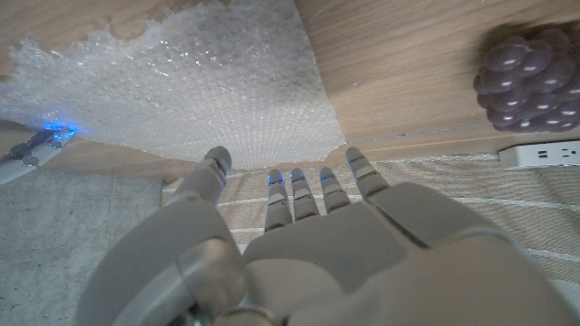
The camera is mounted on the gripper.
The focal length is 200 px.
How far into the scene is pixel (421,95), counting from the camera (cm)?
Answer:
Looks like 24 cm.
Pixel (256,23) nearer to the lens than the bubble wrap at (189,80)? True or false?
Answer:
True
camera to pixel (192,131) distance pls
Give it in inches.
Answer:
Pixel (192,131) sits about 13 in away.
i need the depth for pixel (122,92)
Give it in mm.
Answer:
I'd say 205 mm.
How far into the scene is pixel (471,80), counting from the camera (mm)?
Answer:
Looks like 208 mm.
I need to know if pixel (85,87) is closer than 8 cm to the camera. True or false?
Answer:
False
